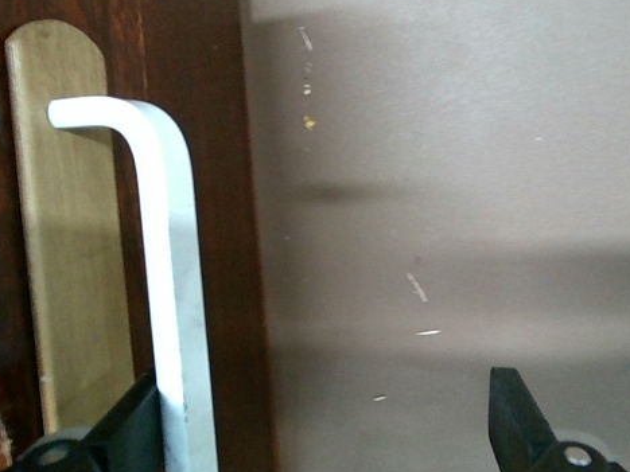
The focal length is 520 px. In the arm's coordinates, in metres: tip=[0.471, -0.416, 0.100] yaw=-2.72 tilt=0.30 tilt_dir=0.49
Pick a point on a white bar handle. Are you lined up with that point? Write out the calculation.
White bar handle: at (152, 135)
Where the gripper would land: (412, 279)
Offset right in the picture ≈ -0.032 m
Offset up in the picture ≈ 0.078 m
Picture right, in the arm's axes = (cos(yaw), sin(yaw)) = (cos(-2.72), sin(-2.72)) = (-0.912, -0.409)
Picture up, in the arm's axes = (-sin(yaw), cos(yaw)) = (0.409, -0.912)
Move = offset right · picture right + offset up · picture up = -0.032 · (-0.912, -0.409) + 0.078 · (0.409, -0.912) = (0.061, -0.058) m
Goal = tip + move = (0.471, -0.416) + (0.061, -0.058) = (0.532, -0.474) m
Distance to move = √(0.061² + (-0.058)²) = 0.084 m
Lined up (within 0.02 m)? 0.084 ≥ 0.02, so no
